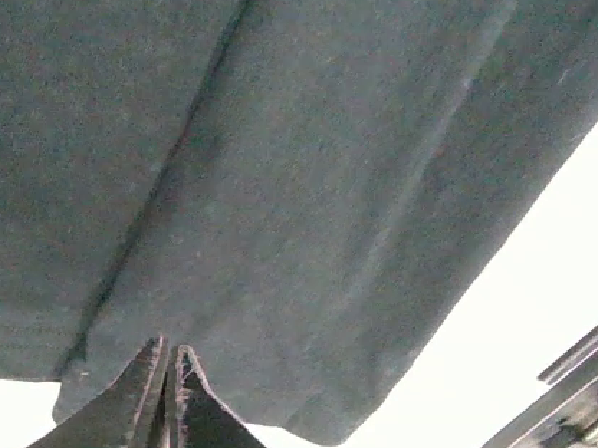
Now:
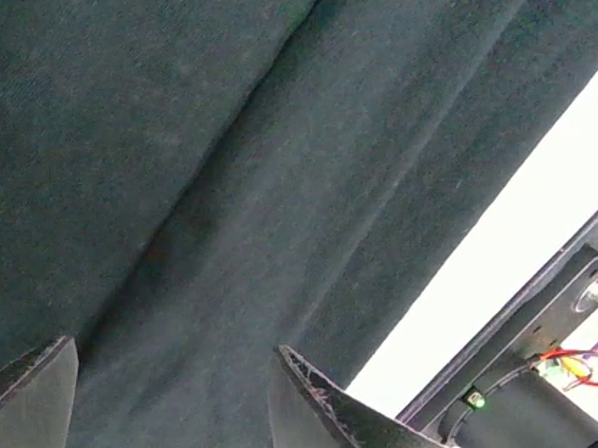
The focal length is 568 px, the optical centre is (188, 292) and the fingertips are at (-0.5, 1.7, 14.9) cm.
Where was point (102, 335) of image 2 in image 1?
[126, 266]
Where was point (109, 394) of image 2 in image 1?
[148, 325]
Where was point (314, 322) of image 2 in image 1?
[387, 254]
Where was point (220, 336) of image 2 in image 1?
[269, 269]
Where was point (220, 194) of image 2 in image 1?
[230, 106]
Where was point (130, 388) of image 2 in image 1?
[171, 321]
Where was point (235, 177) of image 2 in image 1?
[243, 85]
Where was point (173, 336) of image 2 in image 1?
[211, 268]
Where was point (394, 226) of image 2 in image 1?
[475, 139]
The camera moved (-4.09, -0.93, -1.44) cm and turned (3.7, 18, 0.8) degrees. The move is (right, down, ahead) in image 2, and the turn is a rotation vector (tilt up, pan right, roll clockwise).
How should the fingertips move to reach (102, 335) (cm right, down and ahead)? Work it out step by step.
Match in image 1: (126, 266)
Lens distortion: small
Without the rotation = (126, 266) rotated by (-3.7, -18, -0.8) degrees = (-68, 305)
Shift in x = -68 - 102 = -170 px
Pixels from centre = -68 - 188 = -256 px
Depth = (focal length * move right - pixels from centre * move ahead) / shift = (568 * (-4.09) - (-256) * (-1.44)) / (-170) = (-2323.12 - 368.64) / (-170) = -2691.76 / (-170) = 15.8 cm
Right of the camera = (x - centre x) * depth / focal length = (102 - 188) * 15.8 / 568 = -2.4 cm
Down from the camera = (y - centre y) * depth / focal length = (335 - 292) * 15.8 / 568 = 1.2 cm
From the fingertips = (right, down, depth) - fingertips = (-2.4, 1.2, 15.8) - (-0.5, 1.7, 14.9) = (-1.9, -0.5, 0.9) cm
If I closed now, would that point be between the fingertips? maybe
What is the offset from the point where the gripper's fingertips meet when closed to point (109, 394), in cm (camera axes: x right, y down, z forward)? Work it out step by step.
Match in image 1: (148, 325)
Lens distortion: small
Without the rotation = (148, 325) rotated by (-3.7, -18, -0.8) degrees = (-42, 368)
Shift in x = -42 - 109 = -151 px
Pixels from centre = -42 - 188 = -230 px
Depth = (focal length * move right - pixels from centre * move ahead) / shift = (568 * (-4.09) - (-230) * (-1.44)) / (-151) = (-2323.12 - 331.2) / (-151) = -2654.32 / (-151) = 17.6 cm
Right of the camera = (x - centre x) * depth / focal length = (109 - 188) * 17.6 / 568 = -2.4 cm
Down from the camera = (y - centre y) * depth / focal length = (394 - 292) * 17.6 / 568 = 3.2 cm
From the fingertips = (right, down, depth) - fingertips = (-2.4, 3.2, 17.6) - (-0.5, 1.7, 14.9) = (-1.9, 1.5, 2.7) cm
If I closed now, would that point be between the fingertips? no
